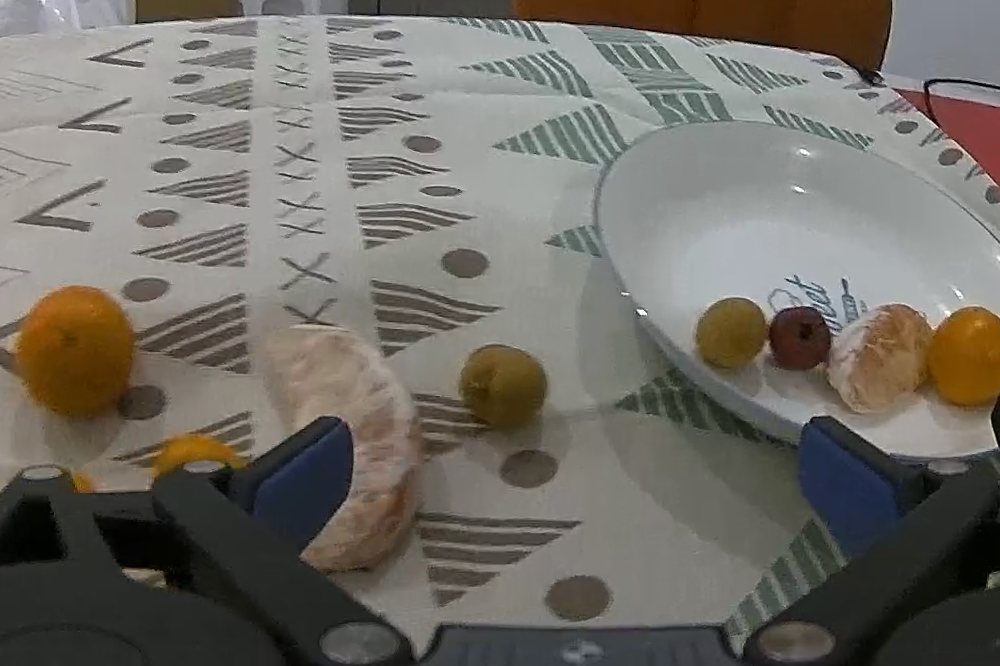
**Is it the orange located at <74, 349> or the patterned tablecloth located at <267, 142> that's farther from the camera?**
patterned tablecloth

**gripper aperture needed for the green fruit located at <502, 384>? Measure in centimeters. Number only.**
2.8

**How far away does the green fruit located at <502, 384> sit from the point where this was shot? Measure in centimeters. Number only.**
23.3

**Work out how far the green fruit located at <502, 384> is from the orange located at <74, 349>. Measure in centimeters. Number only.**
13.9

